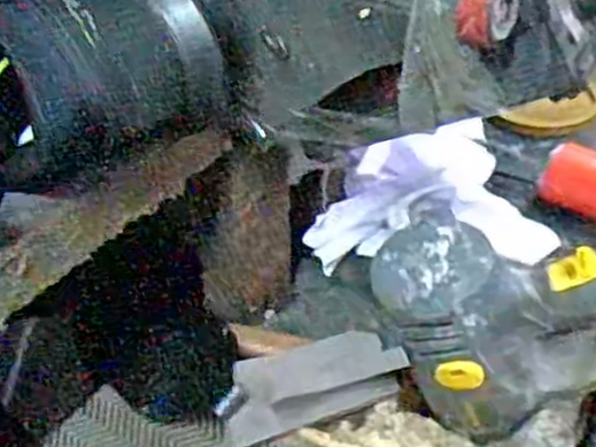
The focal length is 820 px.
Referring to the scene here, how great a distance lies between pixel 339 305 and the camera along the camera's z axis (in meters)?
0.63

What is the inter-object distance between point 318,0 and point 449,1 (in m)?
0.07

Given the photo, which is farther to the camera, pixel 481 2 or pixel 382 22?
pixel 382 22

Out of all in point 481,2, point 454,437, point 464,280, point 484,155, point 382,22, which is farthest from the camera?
point 484,155

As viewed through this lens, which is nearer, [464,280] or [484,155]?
[464,280]

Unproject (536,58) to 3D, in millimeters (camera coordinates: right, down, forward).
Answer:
(104, -74, 392)

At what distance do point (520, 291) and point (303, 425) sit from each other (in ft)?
0.51

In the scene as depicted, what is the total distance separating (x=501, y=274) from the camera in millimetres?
489

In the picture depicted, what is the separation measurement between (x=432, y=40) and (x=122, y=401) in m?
0.31

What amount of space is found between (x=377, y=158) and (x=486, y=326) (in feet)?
0.70

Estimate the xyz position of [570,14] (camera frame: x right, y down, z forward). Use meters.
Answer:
(0.117, -0.092, 0.390)

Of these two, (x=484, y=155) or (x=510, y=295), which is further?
(x=484, y=155)

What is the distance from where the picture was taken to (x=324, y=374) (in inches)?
21.24

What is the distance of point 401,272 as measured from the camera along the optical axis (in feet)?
1.62

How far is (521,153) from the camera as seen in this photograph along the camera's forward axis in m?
0.72

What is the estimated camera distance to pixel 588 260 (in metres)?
0.48

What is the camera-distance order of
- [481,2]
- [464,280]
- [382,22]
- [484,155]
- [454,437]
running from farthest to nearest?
1. [484,155]
2. [454,437]
3. [464,280]
4. [382,22]
5. [481,2]

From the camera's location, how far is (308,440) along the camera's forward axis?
51.9cm

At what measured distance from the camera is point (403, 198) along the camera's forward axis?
62.0cm

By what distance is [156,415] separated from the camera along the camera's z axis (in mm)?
533

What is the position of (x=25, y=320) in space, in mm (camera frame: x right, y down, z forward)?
(-171, 62, 498)

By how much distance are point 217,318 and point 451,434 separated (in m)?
0.17

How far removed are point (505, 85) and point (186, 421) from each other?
0.29 meters
